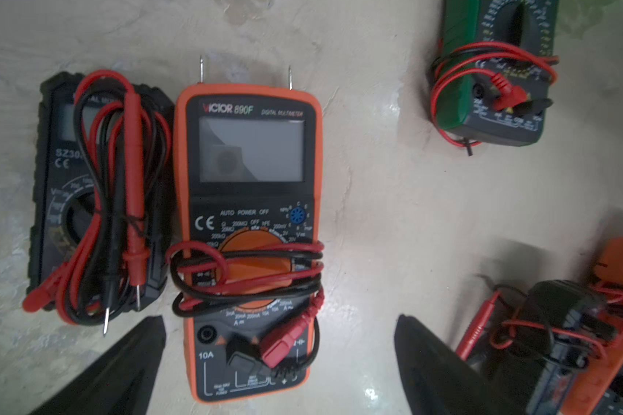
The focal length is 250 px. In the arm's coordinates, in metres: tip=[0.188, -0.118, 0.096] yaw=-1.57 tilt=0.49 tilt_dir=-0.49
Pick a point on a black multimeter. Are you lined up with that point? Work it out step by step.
Black multimeter: pixel (74, 175)
Where the gripper would land: (268, 292)
Error right in the picture ≈ -0.097 m
Error up in the picture ≈ 0.057 m
Picture right, in the arm's axes = (cos(yaw), sin(yaw)) = (cos(-1.57), sin(-1.57)) = (0.001, -1.000)
Picture up, in the arm's axes = (-sin(yaw), cos(yaw)) = (1.000, 0.001)
Move = error right * picture right + error up * picture up = -0.097 * (0.001, -1.000) + 0.057 * (1.000, 0.001) = (0.057, 0.097) m
New position = tip + move = (0.188, -0.118) + (0.057, 0.097) = (0.245, -0.021) m
Length of the move = sqrt(0.057^2 + 0.097^2) = 0.113 m
Lined up (within 0.02 m)? 0.113 >= 0.02, so no
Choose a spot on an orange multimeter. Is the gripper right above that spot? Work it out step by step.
Orange multimeter: pixel (249, 238)
Where the gripper would land: (268, 292)
Error right in the picture ≈ -0.009 m
Error up in the picture ≈ 0.025 m
Picture right, in the arm's axes = (cos(yaw), sin(yaw)) = (cos(-1.57), sin(-1.57)) = (0.001, -1.000)
Picture up, in the arm's axes = (-sin(yaw), cos(yaw)) = (1.000, 0.001)
Move = error right * picture right + error up * picture up = -0.009 * (0.001, -1.000) + 0.025 * (1.000, 0.001) = (0.025, 0.009) m
New position = tip + move = (0.188, -0.118) + (0.025, 0.009) = (0.213, -0.109) m
Length of the move = sqrt(0.025^2 + 0.009^2) = 0.027 m
Lined up (within 0.02 m)? 0.027 >= 0.02, so no
